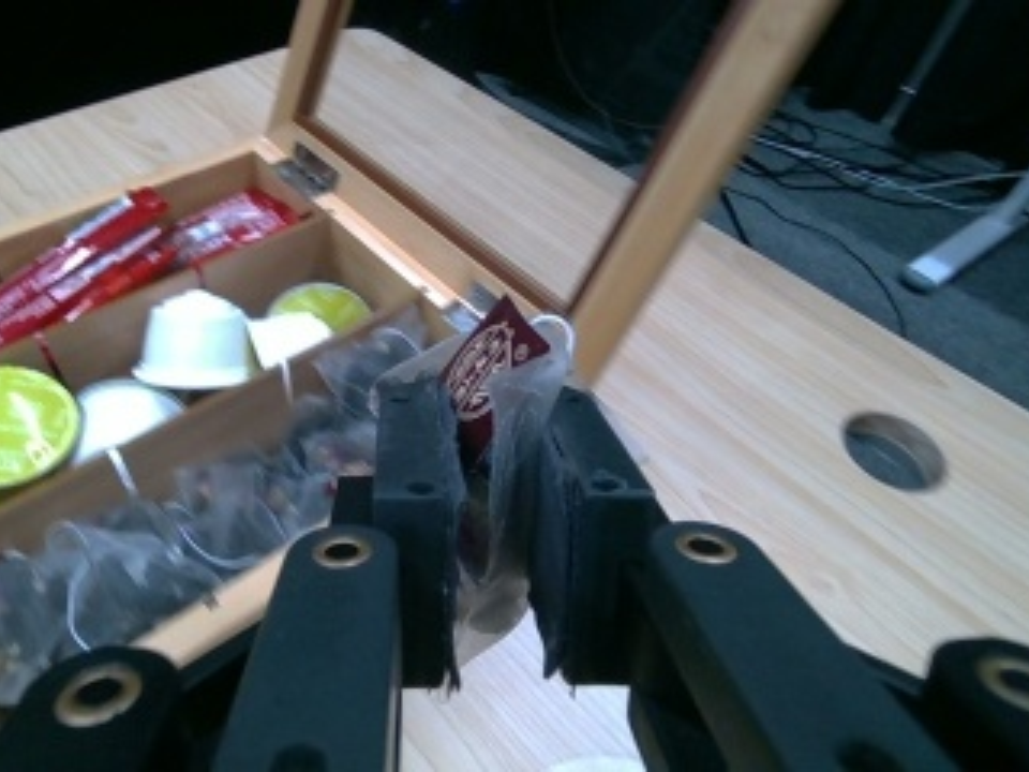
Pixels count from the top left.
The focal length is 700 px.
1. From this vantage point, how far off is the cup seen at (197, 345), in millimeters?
Depth: 278 millimeters.
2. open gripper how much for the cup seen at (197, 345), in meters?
Around 0.041 meters across.
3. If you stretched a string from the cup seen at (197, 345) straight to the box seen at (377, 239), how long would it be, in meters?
About 0.095 meters apart.
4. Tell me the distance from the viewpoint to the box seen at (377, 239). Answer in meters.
It's 0.320 meters away.
